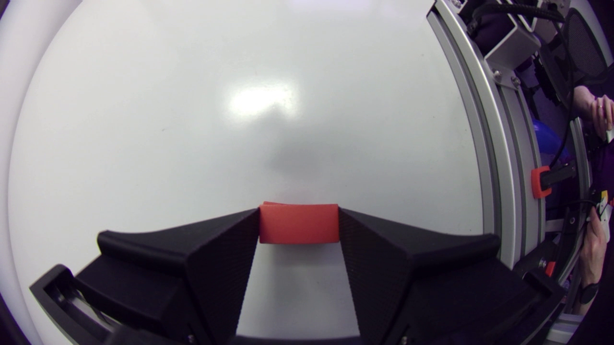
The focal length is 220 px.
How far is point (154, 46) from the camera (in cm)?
17.3
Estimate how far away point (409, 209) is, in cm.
13.9
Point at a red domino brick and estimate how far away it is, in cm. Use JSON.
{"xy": [298, 223], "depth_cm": 13.7}
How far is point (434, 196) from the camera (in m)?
0.141
